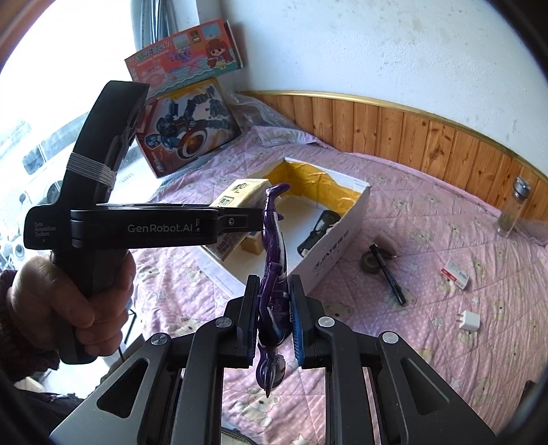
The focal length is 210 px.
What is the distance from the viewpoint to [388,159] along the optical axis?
648 mm

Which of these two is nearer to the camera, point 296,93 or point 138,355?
point 138,355

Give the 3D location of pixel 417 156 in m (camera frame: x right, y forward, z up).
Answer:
(0.494, 0.561, 0.236)

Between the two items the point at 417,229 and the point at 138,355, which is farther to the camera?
the point at 417,229

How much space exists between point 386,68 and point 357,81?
0.122 metres

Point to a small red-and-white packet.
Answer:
[456,274]

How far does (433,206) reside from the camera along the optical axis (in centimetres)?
47.5

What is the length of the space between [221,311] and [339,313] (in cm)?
20.6

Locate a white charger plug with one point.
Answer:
(469, 320)

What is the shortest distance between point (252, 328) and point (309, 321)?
22 millimetres

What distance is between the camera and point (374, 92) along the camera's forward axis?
0.537 m

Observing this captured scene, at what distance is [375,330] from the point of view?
28.4 cm

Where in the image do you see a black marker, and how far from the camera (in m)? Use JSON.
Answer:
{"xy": [389, 274], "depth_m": 0.340}

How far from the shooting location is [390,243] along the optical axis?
37.1 cm

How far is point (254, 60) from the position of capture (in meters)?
0.753

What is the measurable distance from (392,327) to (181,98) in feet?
3.406

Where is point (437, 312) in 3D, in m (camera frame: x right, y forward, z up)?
(0.302, 0.271, -0.156)

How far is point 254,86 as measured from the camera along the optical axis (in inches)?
33.82

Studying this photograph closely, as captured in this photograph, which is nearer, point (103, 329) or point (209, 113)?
point (103, 329)

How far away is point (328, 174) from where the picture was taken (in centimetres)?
43.5
